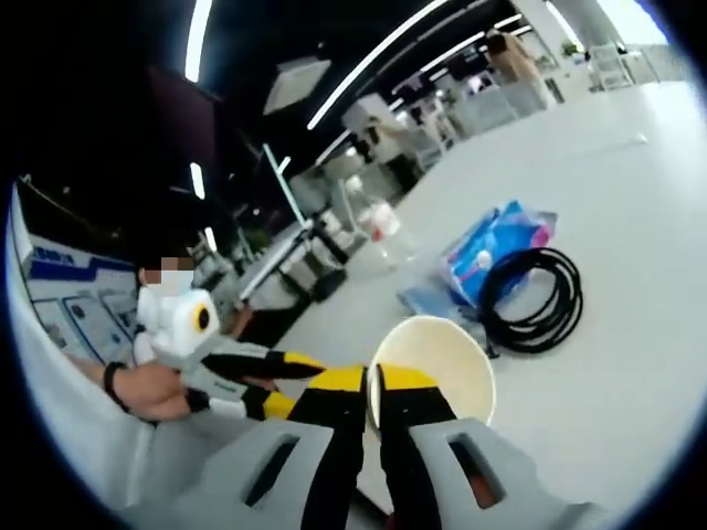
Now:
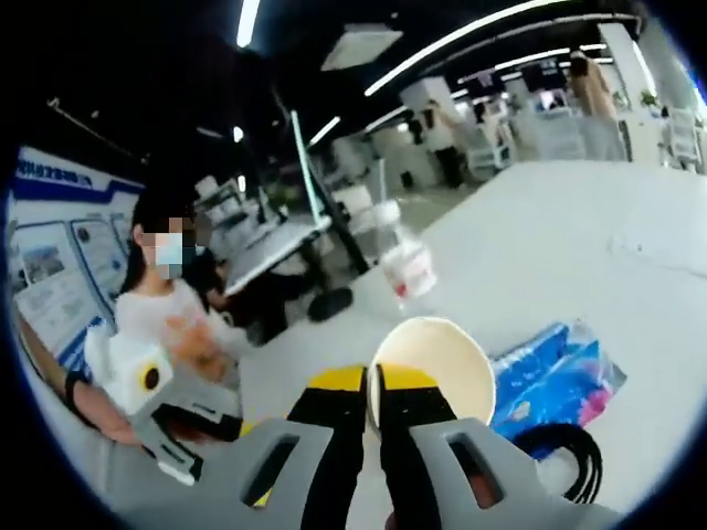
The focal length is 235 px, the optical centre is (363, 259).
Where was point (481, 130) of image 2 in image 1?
[422, 131]
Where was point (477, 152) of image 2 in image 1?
[425, 152]
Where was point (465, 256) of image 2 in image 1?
[423, 216]
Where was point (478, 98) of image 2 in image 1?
[414, 103]
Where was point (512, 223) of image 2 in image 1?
[453, 185]
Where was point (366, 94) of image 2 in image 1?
[309, 128]
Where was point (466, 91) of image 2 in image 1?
[402, 99]
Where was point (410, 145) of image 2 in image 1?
[362, 166]
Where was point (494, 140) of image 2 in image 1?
[437, 136]
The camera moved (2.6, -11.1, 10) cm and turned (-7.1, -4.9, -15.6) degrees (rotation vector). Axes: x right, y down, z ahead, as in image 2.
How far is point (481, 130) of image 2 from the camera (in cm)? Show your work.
In image 1: (422, 131)
Lens distortion: too large to triangulate
Depth by eye ~ 231.7 cm
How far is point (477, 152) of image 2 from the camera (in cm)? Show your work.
In image 1: (425, 152)
Lens distortion: too large to triangulate
Depth by eye ~ 246.3 cm
